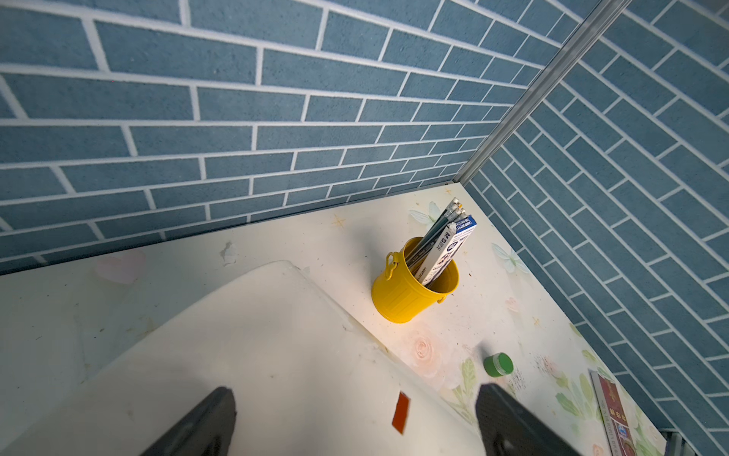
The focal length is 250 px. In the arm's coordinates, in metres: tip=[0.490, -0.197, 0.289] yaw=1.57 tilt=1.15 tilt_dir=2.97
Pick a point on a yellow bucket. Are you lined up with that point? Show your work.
Yellow bucket: at (414, 292)
Going straight down, the gripper lands at: (270, 430)
Offset right in the picture ~ 0.163 m
Offset up in the picture ~ 0.155 m
Picture right, in the arm's axes = (cos(yaw), sin(yaw)) = (cos(1.57), sin(1.57)) = (0.001, 1.000)
Picture up, in the arm's axes = (-sin(yaw), cos(yaw)) = (-1.000, 0.001)
Move = offset right * picture right + offset up * picture up = 0.163 * (0.001, 1.000) + 0.155 * (-1.000, 0.001) = (-0.155, 0.163) m
Goal = tip + move = (0.490, -0.197) + (-0.155, 0.163) = (0.335, -0.034) m
Length of the move = sqrt((-0.155)**2 + 0.163**2) = 0.225 m
Lined up (within 0.02 m)? 0.225 >= 0.02, so no
